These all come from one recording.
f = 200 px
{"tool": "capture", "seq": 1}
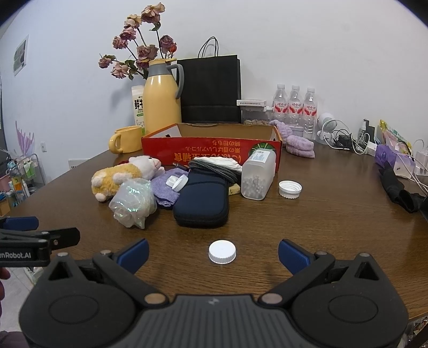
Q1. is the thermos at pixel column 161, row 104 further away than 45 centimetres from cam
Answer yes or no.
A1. Yes.

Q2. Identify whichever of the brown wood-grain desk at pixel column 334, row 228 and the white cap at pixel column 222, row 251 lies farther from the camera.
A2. The brown wood-grain desk.

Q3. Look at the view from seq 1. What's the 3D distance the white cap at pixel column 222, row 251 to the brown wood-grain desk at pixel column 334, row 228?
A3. 16.6 centimetres.

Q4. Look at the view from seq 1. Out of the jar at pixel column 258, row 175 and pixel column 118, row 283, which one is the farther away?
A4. The jar at pixel column 258, row 175.

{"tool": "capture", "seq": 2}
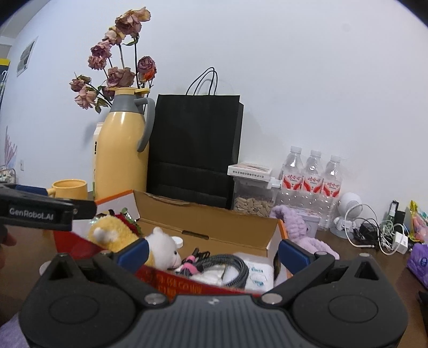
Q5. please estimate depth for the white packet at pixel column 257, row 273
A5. 22.8 centimetres.

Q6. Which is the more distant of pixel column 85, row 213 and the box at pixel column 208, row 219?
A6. The box at pixel column 208, row 219.

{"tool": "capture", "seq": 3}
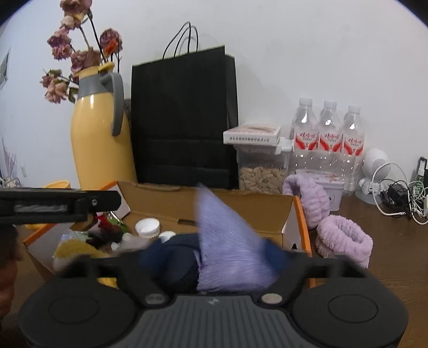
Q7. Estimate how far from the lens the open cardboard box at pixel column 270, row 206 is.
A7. 28.7 centimetres.

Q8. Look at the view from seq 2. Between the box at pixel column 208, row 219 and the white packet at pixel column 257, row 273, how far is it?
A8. 18.2 centimetres.

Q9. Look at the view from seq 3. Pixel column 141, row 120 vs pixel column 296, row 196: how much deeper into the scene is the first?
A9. 17.9 centimetres.

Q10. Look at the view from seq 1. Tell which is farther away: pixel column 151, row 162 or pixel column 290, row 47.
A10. Pixel column 290, row 47.

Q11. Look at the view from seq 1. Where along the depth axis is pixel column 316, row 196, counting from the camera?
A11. 32.0 centimetres.

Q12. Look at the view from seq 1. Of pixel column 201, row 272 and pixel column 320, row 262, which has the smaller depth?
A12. Pixel column 320, row 262.

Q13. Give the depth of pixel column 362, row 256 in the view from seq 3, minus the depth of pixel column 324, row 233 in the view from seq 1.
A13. -4.2 centimetres.

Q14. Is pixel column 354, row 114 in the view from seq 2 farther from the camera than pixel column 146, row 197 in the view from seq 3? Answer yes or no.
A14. Yes.

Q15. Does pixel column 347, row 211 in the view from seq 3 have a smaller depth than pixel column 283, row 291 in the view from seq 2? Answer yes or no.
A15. No.

